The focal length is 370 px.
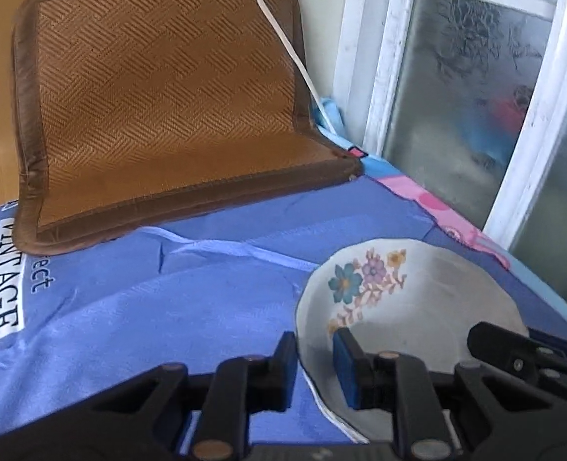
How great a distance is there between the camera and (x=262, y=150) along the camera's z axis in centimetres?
42.1

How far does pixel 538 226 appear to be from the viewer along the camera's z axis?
35.7cm

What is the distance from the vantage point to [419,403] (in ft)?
0.233

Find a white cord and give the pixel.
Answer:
(282, 36)

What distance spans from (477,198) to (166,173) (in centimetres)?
40.4

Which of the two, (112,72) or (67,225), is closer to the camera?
(67,225)

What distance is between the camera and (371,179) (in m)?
0.387

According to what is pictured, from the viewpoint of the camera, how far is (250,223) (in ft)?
0.966

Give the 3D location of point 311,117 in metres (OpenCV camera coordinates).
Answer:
(0.038, -0.161, 0.512)

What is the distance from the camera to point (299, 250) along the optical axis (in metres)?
0.269

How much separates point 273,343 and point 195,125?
0.316 m

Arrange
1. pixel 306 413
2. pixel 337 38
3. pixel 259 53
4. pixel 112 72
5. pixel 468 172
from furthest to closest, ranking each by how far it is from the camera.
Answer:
pixel 337 38 → pixel 468 172 → pixel 259 53 → pixel 112 72 → pixel 306 413

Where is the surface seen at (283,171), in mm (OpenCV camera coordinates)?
(-1, -59, 369)

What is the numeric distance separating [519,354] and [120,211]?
302mm

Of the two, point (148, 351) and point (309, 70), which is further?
point (309, 70)

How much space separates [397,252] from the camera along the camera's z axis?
19.0cm

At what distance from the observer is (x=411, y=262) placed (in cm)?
19.0

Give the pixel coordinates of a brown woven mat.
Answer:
(163, 101)

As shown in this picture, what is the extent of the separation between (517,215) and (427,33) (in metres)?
0.289
